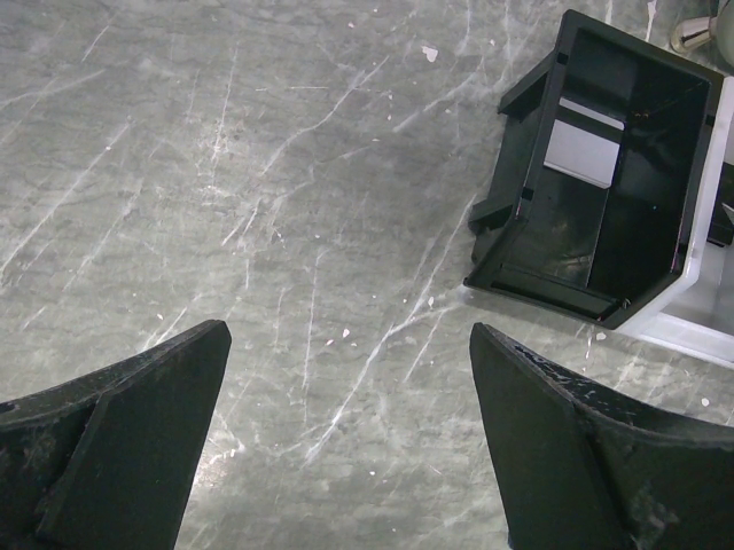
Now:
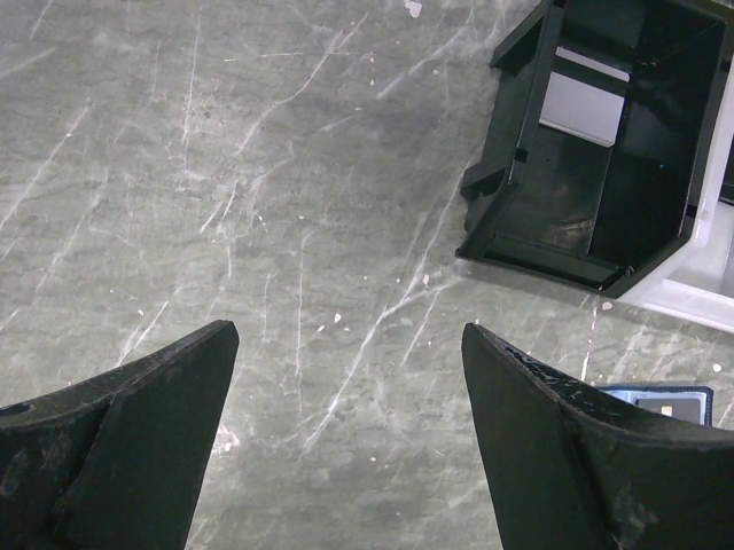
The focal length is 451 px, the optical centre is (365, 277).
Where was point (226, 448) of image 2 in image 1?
[231, 454]
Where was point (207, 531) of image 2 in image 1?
[206, 536]
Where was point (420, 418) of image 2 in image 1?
[419, 435]
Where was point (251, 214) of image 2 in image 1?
[271, 231]
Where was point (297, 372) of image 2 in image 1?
[304, 383]
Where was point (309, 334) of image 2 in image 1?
[317, 346]
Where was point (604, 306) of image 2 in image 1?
[598, 336]
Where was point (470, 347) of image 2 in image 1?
[479, 348]
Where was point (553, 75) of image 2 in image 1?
[556, 122]
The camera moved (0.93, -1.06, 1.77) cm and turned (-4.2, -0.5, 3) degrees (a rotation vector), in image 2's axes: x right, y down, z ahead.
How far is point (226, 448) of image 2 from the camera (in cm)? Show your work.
Match in image 1: (231, 454)
Lens distortion: small
Without the rotation = (231, 454) rotated by (4.2, 0.5, -3) degrees = (247, 423)
Parallax in y = 423 - 448 = -25 px
Pixels from centre = 423 - 277 = 146 px
Depth = (focal length × move down - pixels from centre × move ahead) / parallax = (451 × (-1.06) - 146 × 1.77) / (-25) = (-478.06 - 258.42) / (-25) = -736.48 / (-25) = 29.5 cm
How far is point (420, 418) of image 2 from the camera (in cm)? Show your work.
Match in image 1: (419, 435)
Lens distortion: small
Without the rotation = (419, 435) rotated by (4.2, 0.5, -3) degrees = (429, 396)
Parallax in y = 396 - 418 = -22 px
Pixels from centre = 396 - 277 = 119 px
Depth = (focal length × move down - pixels from centre × move ahead) / parallax = (451 × (-1.06) - 119 × 1.77) / (-22) = (-478.06 - 210.63) / (-22) = -688.69 / (-22) = 31.3 cm
